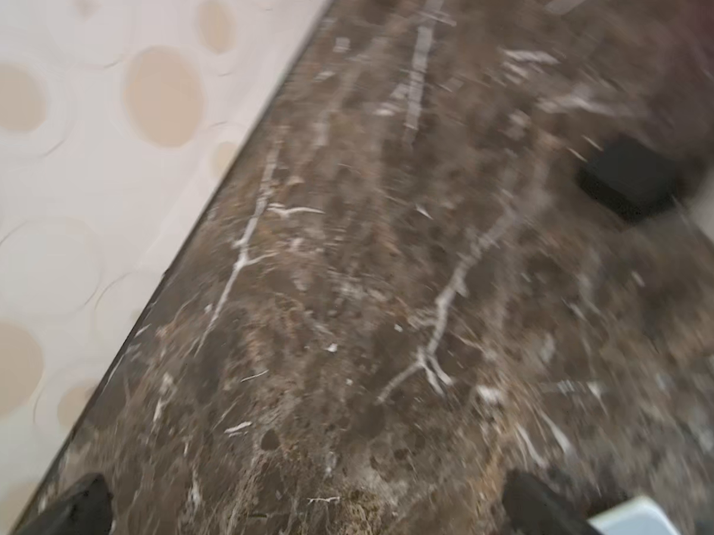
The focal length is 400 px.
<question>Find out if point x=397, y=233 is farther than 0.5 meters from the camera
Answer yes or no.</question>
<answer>no</answer>
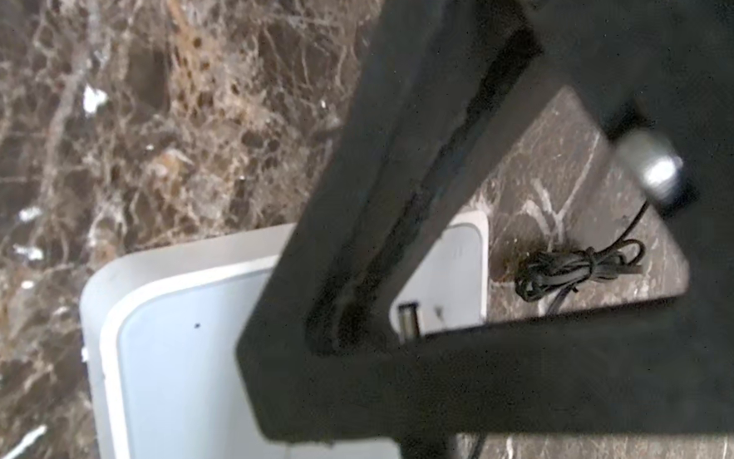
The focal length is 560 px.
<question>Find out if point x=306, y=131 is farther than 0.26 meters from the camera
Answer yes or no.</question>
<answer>no</answer>
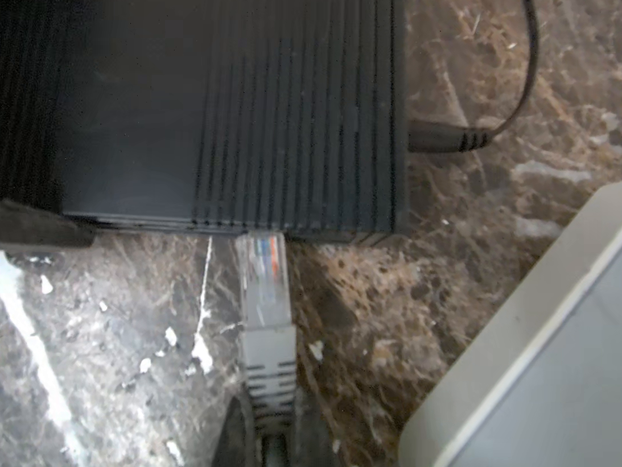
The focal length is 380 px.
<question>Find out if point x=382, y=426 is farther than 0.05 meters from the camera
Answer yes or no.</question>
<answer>yes</answer>
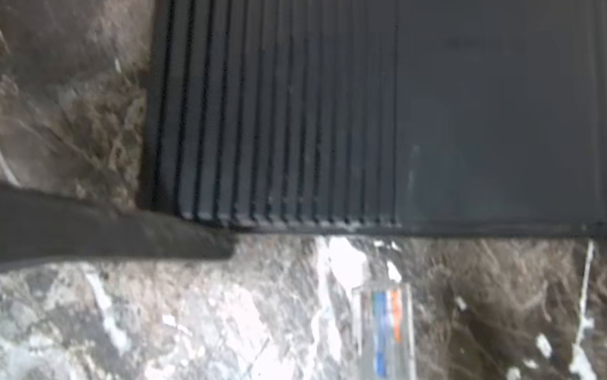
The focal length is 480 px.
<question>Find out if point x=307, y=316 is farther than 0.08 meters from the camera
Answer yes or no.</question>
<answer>yes</answer>
